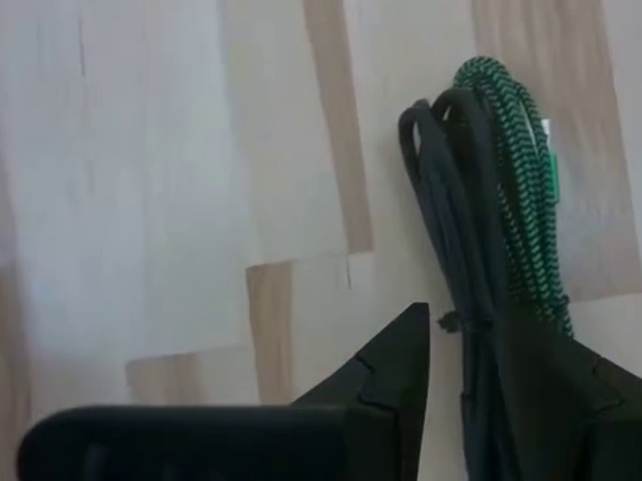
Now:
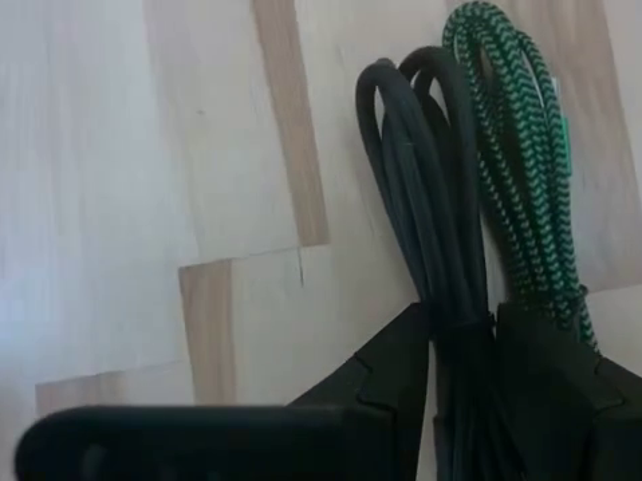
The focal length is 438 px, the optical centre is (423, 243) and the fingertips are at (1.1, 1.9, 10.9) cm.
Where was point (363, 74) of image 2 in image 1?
[404, 114]
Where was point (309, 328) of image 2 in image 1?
[354, 321]
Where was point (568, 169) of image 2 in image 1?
[556, 198]
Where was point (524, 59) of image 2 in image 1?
[521, 107]
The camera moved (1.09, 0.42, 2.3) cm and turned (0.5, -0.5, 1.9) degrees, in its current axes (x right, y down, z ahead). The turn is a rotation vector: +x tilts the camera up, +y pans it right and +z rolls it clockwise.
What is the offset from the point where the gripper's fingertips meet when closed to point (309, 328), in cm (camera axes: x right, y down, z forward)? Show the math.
In image 1: (354, 321)
Lens distortion: small
Without the rotation = (354, 321) rotated by (-0.5, 0.5, -1.9) degrees = (360, 327)
Parallax in x = 360 − 309 = 51 px
Pixels from centre = 360 − 423 = -63 px
Depth = (focal length × move right − pixels from centre × move ahead) ÷ parallax = (438 × 1.09 − (-63) × 2.3) ÷ 51 = (477.42 − (-144.9)) ÷ 51 = 622.32 ÷ 51 = 12.2 cm
Right of the camera = (x − centre x) × depth ÷ focal length = (309 − 423) × 12.2 ÷ 438 = -3.2 cm
Down from the camera = (y − centre y) × depth ÷ focal length = (328 − 243) × 12.2 ÷ 438 = 2.4 cm
Offset = (right, down, depth) − fingertips = (-3.2, 2.4, 12.2) − (1.1, 1.9, 10.9) = (-4.3, 0.5, 1.3) cm
Between the fingers? maybe
